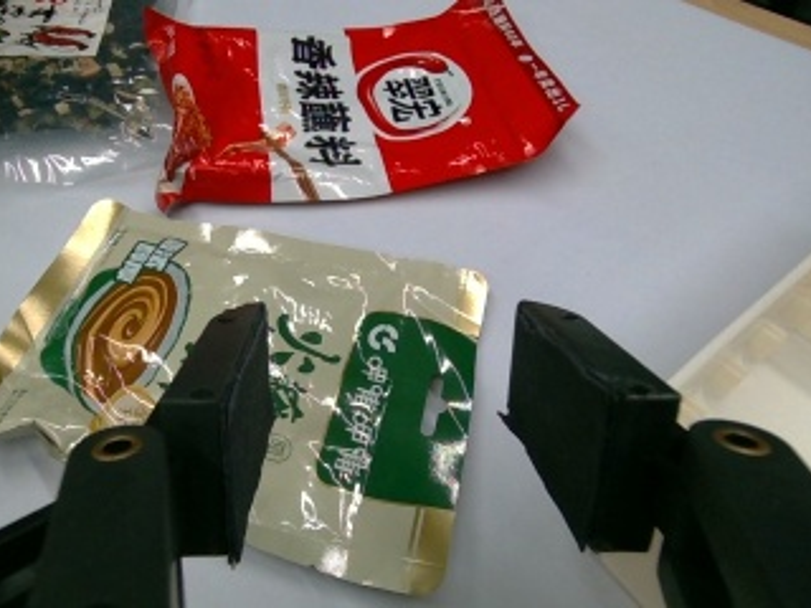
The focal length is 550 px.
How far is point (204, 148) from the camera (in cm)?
26.2
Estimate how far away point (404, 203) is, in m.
0.267
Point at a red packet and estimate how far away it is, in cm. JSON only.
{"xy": [358, 112], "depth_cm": 30.3}
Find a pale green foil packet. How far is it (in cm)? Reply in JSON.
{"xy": [376, 315], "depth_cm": 22.4}
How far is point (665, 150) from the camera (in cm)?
28.8
